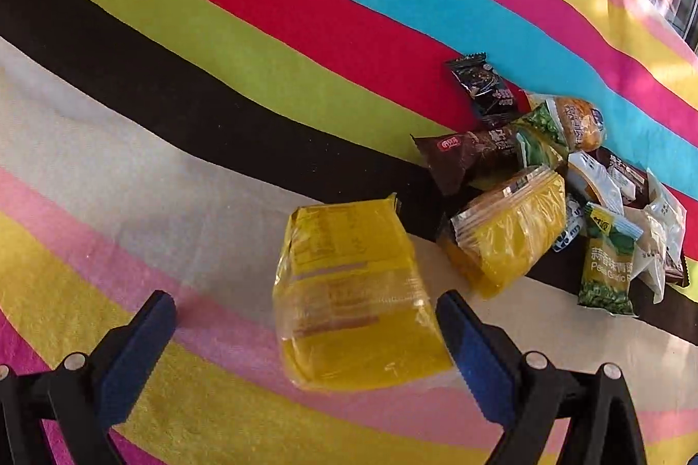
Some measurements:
required jaw opening for the yellow snack packet = 4.5 centimetres.
the yellow snack packet z-depth = 8.3 centimetres.
